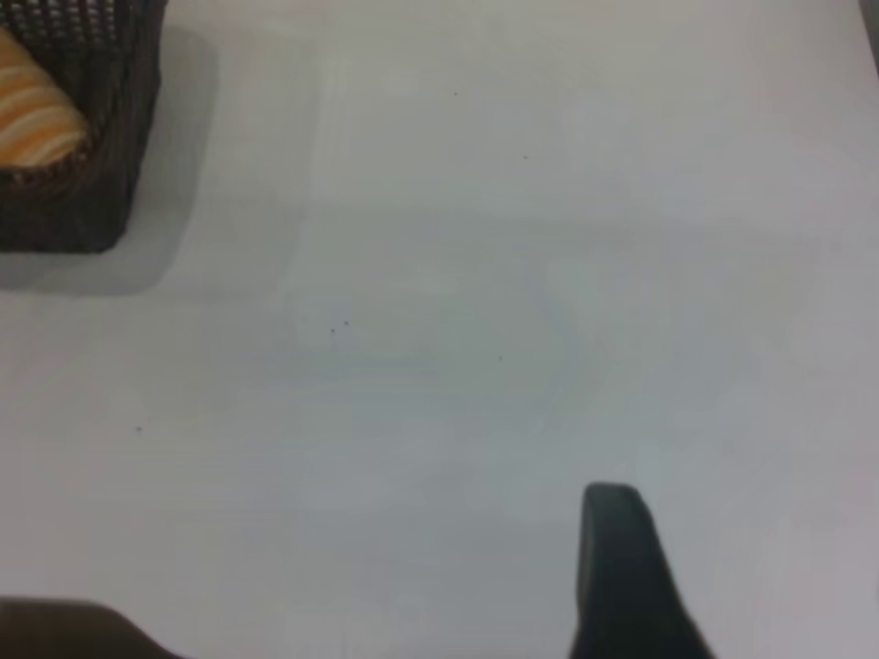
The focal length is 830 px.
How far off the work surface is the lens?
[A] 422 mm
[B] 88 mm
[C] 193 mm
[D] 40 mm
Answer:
[A] 422 mm
